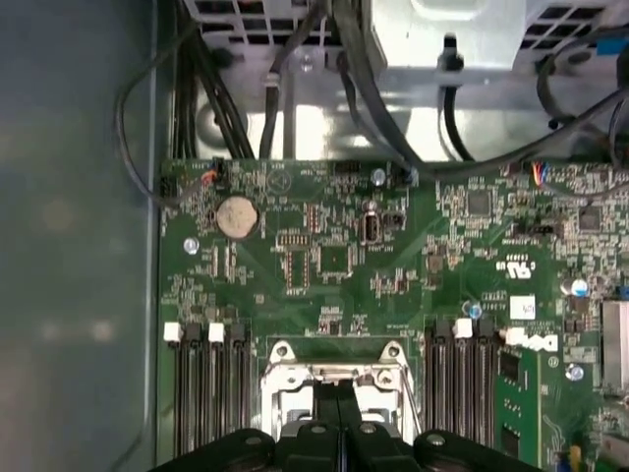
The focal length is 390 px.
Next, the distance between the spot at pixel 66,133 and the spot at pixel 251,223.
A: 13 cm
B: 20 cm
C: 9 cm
C
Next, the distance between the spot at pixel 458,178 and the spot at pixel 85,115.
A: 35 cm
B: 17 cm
B
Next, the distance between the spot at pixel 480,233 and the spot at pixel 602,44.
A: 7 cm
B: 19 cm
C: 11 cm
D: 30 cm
C
